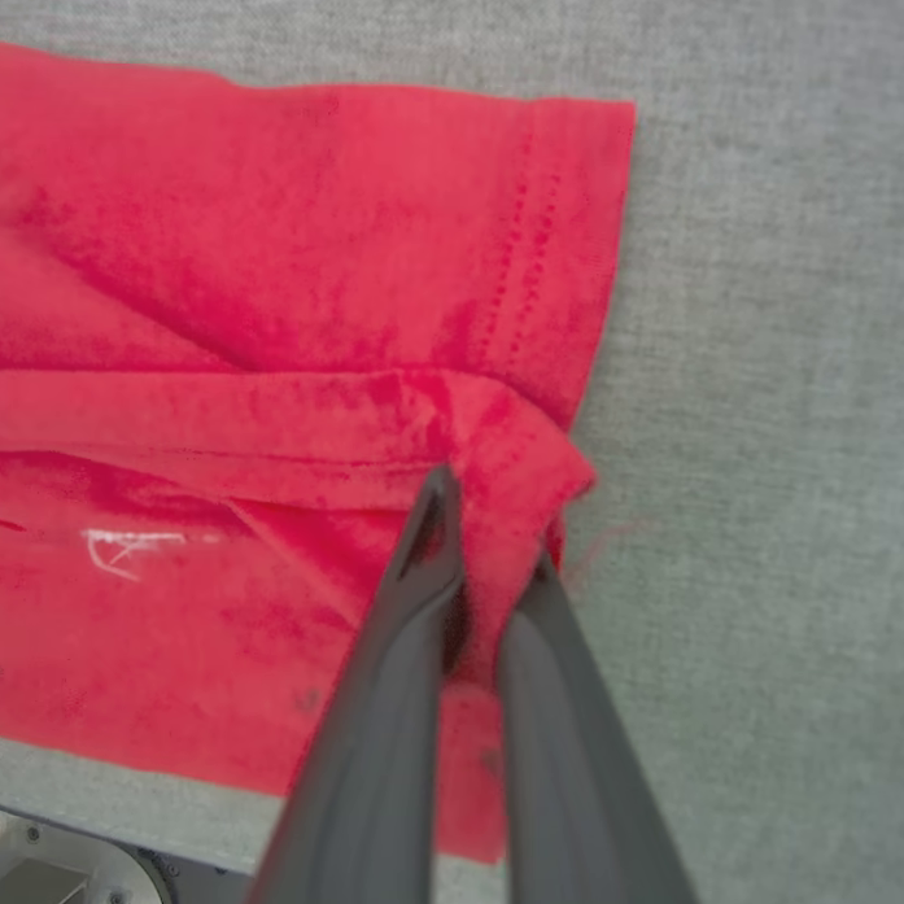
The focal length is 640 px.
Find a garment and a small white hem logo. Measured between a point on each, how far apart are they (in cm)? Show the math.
Garment: pixel (90, 309), depth ≈ 11.5 cm
Small white hem logo: pixel (117, 549), depth ≈ 12.3 cm
Difference in the image plane ≈ 4.5 cm
Depth difference = 12.3 - 11.5 = 0.8 cm
Total distance = √(difference in the image plane² + depth difference²) = √(4.5² + 0.8²) = 4.6 cm
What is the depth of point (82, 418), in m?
0.11
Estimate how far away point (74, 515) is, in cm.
12.3
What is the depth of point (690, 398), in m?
0.11
